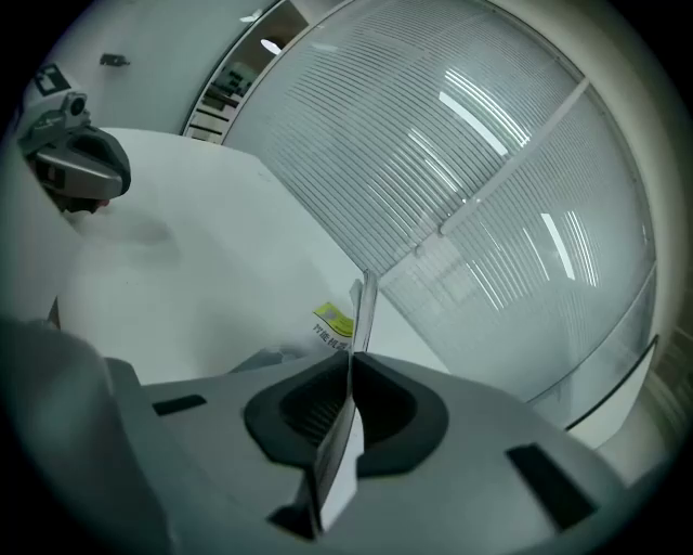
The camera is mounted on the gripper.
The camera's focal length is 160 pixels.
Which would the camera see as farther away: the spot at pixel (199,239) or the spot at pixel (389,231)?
The spot at pixel (389,231)

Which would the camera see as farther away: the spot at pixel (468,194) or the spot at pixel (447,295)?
The spot at pixel (447,295)

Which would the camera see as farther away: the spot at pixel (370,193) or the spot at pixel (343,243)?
The spot at pixel (343,243)

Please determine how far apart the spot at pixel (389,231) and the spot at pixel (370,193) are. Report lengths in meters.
0.138 meters

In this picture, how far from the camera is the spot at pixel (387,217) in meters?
0.506 meters

